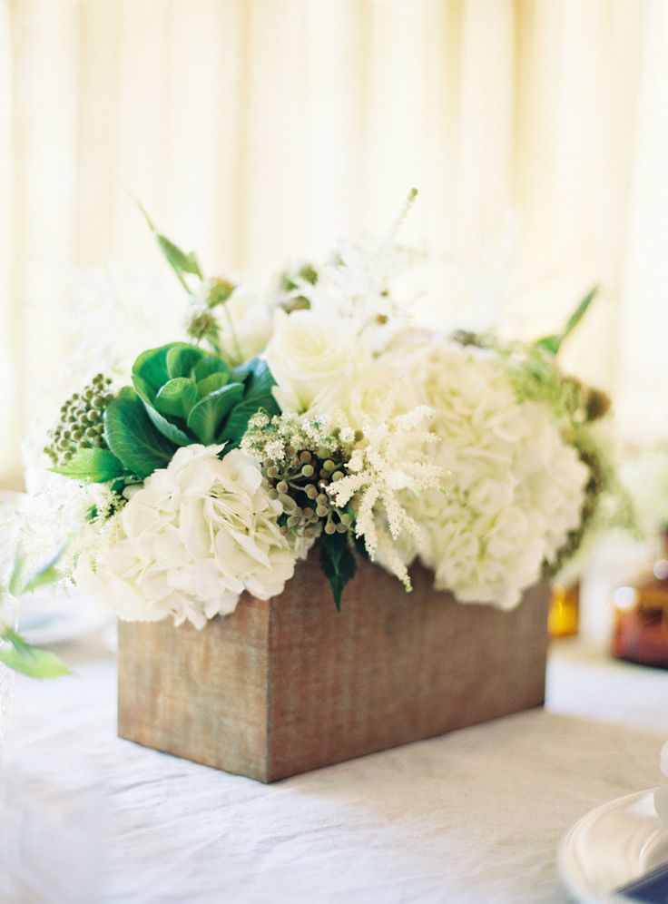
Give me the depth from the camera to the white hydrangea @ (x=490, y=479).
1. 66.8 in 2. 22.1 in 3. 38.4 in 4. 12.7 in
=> 3
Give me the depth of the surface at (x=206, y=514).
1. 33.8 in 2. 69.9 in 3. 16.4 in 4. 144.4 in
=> 1
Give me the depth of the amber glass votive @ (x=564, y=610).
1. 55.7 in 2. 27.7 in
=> 1
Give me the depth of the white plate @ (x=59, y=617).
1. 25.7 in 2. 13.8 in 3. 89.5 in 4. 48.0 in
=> 4
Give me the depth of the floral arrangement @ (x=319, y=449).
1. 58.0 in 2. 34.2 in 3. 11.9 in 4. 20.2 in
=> 2
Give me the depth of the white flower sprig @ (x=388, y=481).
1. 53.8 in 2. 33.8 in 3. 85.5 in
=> 2
